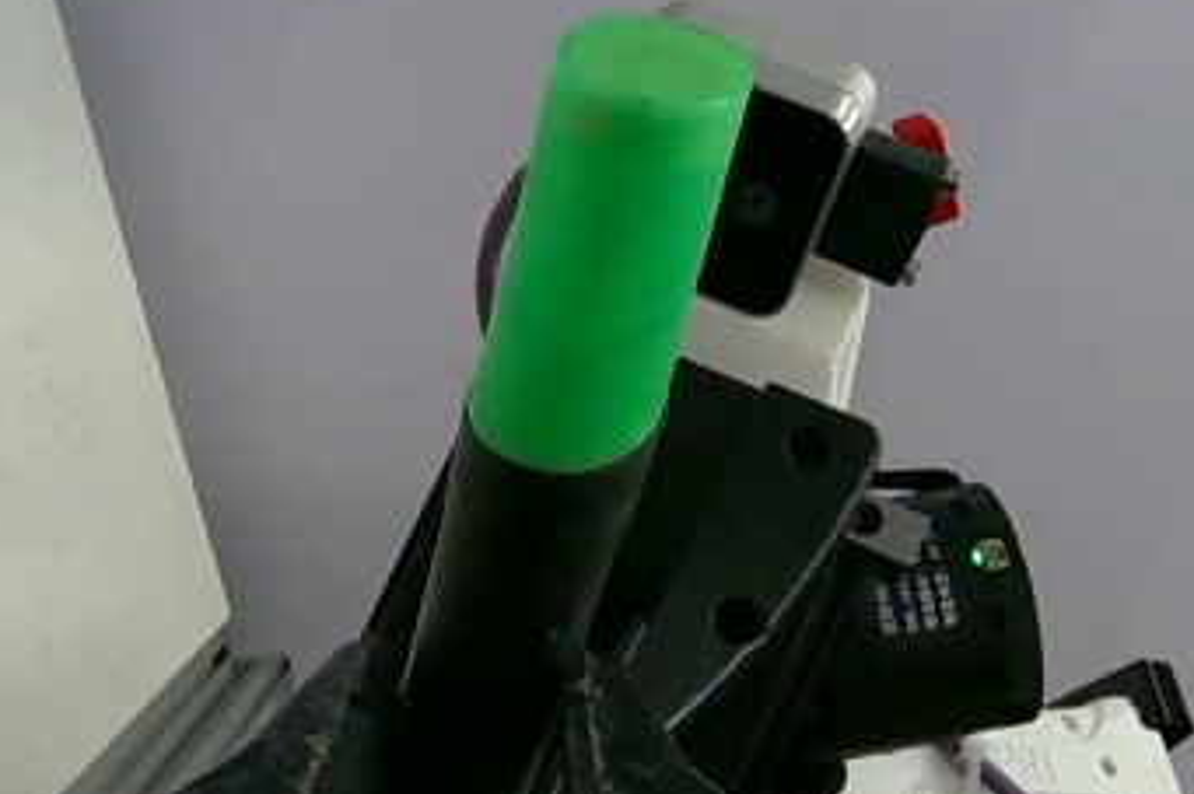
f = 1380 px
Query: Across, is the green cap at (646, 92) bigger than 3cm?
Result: no
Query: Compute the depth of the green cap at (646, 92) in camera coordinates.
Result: 3.7in
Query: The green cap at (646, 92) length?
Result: 1.5in
